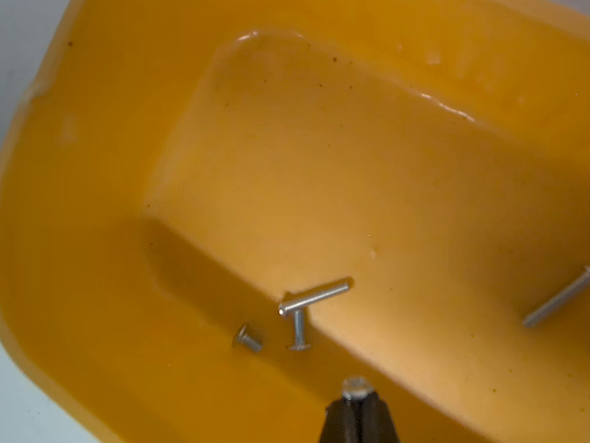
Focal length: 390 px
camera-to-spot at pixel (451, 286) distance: 15.7 cm
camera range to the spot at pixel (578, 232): 14.2 cm
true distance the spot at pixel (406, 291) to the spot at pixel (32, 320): 13.6 cm
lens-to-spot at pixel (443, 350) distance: 15.8 cm
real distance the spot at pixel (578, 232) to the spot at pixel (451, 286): 5.4 cm
